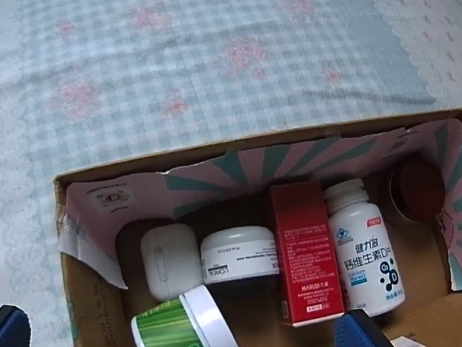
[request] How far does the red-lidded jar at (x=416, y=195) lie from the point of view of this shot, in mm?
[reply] Somewhere near 258 mm.
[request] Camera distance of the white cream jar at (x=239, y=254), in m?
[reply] Its depth is about 0.235 m.
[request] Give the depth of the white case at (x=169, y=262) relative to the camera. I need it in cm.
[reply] Maybe 26.4 cm.
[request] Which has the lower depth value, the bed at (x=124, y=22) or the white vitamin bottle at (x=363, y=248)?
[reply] The white vitamin bottle sits closer.
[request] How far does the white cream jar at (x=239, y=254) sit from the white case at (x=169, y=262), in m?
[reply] approx 0.056 m
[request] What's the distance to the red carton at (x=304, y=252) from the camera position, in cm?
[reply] Close to 24.8 cm.
